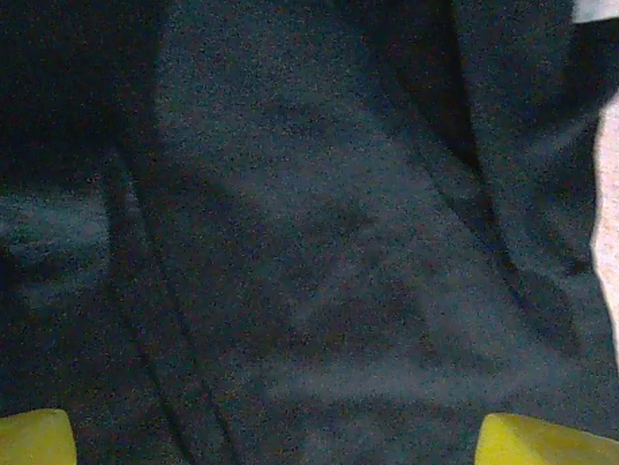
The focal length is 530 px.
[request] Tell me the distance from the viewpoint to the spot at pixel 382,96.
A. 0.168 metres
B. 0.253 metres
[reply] A.
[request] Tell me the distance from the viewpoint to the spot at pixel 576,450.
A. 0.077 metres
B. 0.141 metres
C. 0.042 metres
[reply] A.
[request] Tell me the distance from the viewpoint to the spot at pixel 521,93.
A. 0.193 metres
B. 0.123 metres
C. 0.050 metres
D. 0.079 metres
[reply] A.
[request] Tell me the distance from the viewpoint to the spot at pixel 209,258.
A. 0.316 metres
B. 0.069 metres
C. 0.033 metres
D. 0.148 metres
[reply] D.
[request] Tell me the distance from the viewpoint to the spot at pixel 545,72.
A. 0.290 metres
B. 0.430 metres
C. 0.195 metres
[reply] C.
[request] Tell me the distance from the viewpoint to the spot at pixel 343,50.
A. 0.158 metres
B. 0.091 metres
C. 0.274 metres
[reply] A.
